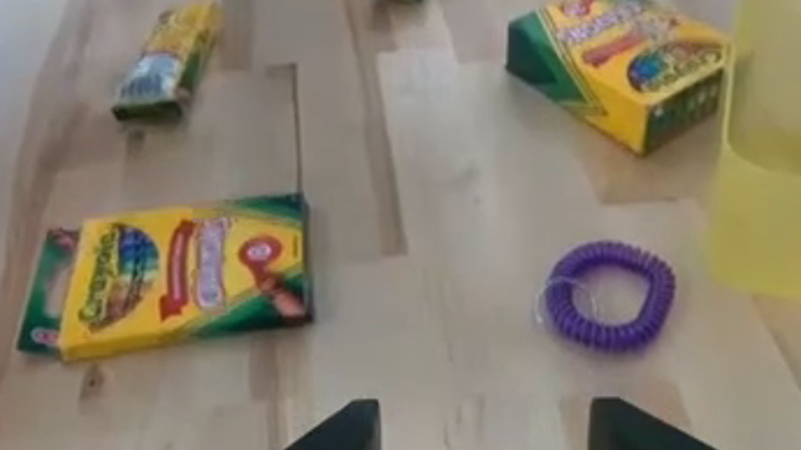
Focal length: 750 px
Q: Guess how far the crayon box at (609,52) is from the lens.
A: about 0.366 m
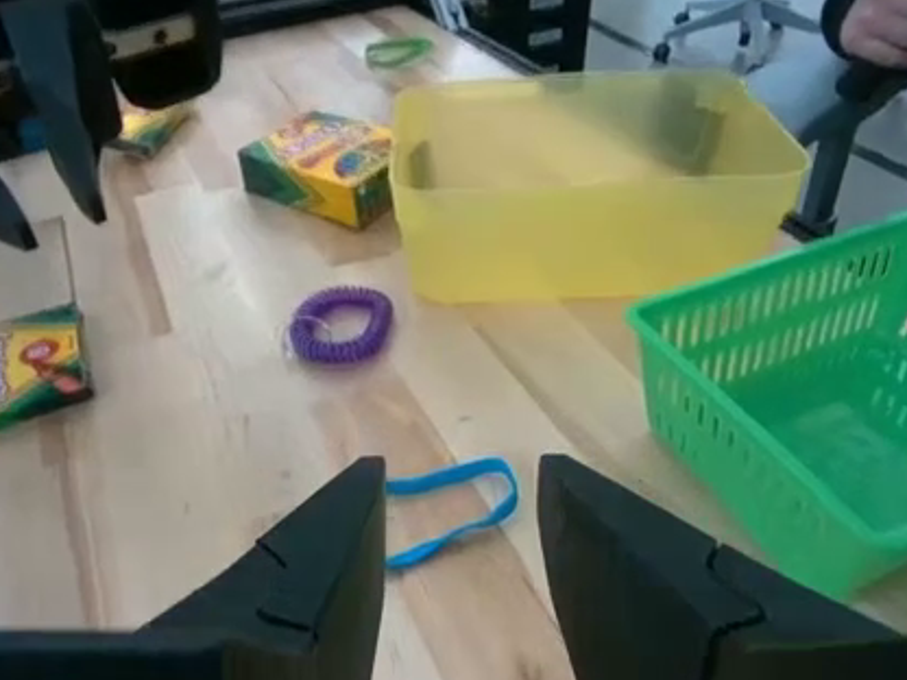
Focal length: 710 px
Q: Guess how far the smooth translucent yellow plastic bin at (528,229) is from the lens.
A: about 0.319 m
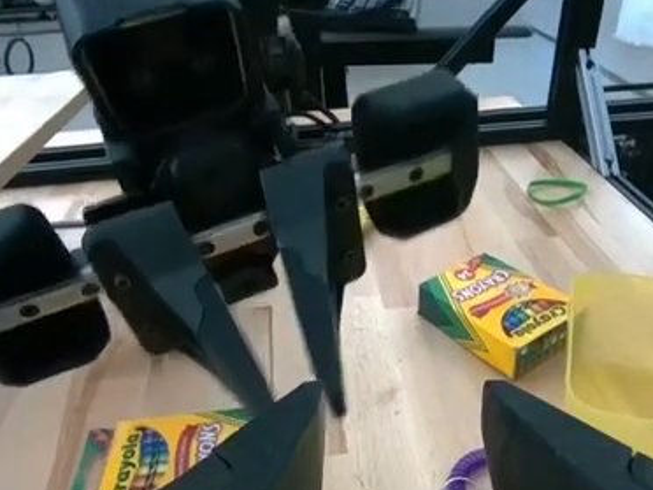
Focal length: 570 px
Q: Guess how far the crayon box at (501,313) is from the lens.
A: about 0.397 m
